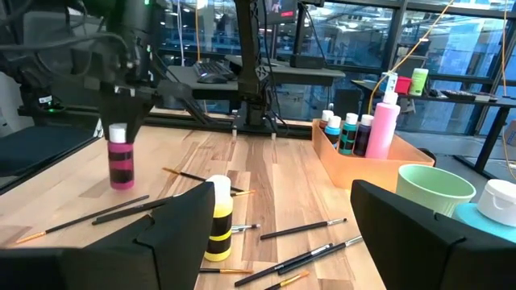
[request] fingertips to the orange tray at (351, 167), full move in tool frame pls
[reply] Right 14.9 cm, down 14.9 cm, forward 33.0 cm.
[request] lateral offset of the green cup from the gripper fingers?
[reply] Right 22.4 cm.
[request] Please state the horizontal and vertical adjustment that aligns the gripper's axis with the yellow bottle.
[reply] Left 6.2 cm, down 16.5 cm.
